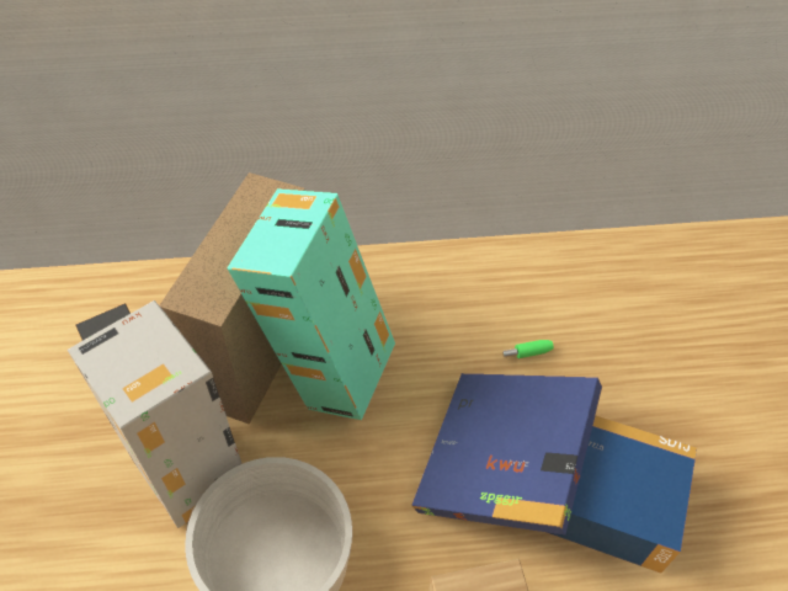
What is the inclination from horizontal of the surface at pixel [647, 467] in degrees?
0 deg
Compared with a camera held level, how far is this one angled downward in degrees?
53 deg
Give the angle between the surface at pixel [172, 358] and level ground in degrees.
0 deg
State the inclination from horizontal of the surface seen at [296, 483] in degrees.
84 deg
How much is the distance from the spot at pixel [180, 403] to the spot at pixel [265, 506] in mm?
133 millimetres
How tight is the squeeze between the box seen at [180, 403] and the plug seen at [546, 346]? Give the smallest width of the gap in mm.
206 millimetres
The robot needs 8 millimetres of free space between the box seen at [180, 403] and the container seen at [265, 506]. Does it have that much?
no
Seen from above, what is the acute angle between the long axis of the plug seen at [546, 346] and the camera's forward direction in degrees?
76 deg
